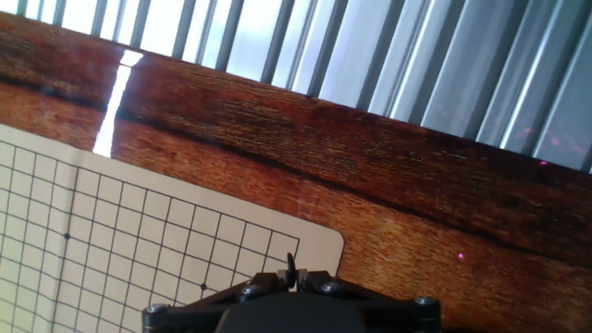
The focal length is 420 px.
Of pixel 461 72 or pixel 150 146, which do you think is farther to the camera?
pixel 150 146

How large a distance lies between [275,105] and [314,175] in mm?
63

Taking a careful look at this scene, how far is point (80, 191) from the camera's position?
38.0cm

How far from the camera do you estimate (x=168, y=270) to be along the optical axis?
1.211 ft

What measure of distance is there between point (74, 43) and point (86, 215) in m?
0.153

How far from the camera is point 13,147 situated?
1.284 ft

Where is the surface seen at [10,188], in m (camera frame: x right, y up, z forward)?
(-0.273, -0.024, 0.398)

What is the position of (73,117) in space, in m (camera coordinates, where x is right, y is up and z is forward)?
(-0.201, 0.040, 0.374)

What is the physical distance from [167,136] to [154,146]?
0.053 feet

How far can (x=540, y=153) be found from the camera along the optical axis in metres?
0.292

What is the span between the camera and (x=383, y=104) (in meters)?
0.313

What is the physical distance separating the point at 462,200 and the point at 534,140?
0.209 ft

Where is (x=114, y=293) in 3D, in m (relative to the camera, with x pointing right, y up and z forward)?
(-0.169, -0.120, 0.385)

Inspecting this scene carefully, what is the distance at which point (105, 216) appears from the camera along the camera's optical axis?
14.85 inches

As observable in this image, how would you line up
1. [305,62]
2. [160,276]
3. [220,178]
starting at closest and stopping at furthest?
[305,62] → [220,178] → [160,276]

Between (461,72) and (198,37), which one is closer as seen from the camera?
(461,72)

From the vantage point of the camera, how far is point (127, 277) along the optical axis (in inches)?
14.95

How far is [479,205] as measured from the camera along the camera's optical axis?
0.998ft

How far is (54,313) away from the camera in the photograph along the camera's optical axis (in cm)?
40.3

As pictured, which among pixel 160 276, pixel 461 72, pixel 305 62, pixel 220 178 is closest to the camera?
pixel 461 72

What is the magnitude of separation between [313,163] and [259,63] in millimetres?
90

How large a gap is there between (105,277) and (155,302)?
0.054 metres
